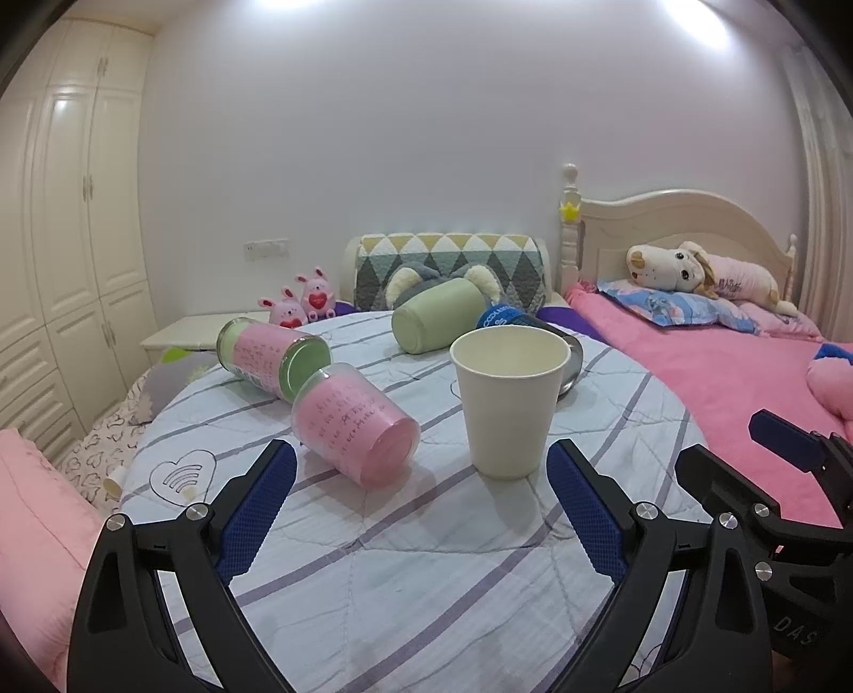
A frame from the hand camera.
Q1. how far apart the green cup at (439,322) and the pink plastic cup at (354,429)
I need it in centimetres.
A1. 21.6

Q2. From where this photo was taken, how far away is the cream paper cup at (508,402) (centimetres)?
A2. 17.1

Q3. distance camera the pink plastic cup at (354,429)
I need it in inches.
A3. 7.3

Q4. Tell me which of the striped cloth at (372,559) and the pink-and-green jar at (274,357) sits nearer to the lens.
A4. striped cloth

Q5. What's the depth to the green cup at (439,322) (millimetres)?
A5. 378

